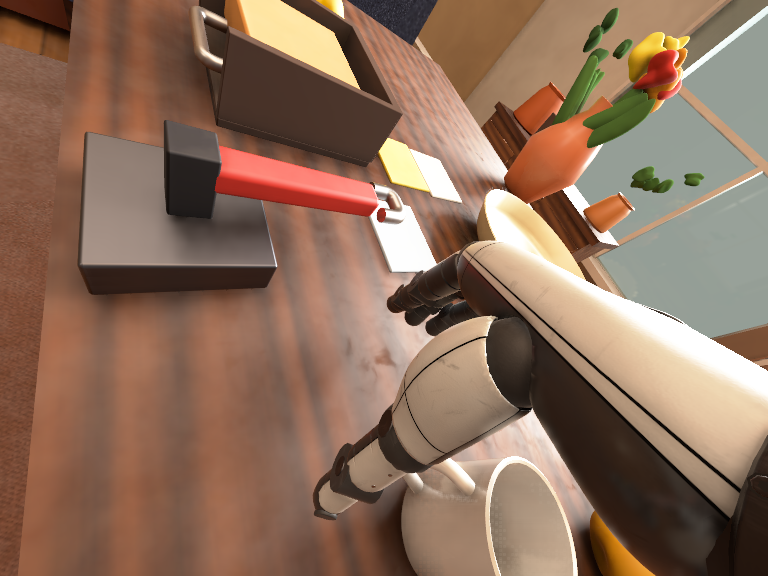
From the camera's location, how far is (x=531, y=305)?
9.7 centimetres

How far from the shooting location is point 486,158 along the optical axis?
34.80 inches

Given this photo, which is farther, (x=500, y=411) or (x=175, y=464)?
(x=175, y=464)

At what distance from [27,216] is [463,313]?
1207 mm

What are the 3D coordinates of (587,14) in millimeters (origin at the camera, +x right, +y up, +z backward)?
(1758, 2363, -2426)

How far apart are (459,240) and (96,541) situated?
1.741 ft

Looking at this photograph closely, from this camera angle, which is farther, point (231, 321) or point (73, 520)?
point (231, 321)

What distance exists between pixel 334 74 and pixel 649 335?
44.4 centimetres

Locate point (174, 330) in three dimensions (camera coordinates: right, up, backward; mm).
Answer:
(-159, -32, -213)

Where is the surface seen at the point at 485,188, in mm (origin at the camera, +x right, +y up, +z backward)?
(270, 264, -746)

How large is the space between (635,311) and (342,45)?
604mm

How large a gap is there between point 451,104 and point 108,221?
1.057 meters

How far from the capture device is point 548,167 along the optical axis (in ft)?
2.376

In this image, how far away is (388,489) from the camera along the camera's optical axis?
0.243 meters

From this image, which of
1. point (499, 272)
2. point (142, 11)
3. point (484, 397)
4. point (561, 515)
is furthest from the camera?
point (142, 11)

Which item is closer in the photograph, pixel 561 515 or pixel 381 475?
pixel 381 475

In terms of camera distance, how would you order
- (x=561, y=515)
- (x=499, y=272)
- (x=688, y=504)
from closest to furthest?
(x=688, y=504) → (x=499, y=272) → (x=561, y=515)

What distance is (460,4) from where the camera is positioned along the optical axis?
8.123 ft

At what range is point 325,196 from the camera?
9.83 inches

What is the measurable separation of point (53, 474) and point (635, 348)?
0.268 meters

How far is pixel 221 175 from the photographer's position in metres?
0.197

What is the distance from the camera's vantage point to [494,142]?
1841mm

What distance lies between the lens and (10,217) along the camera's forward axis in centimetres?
76.0
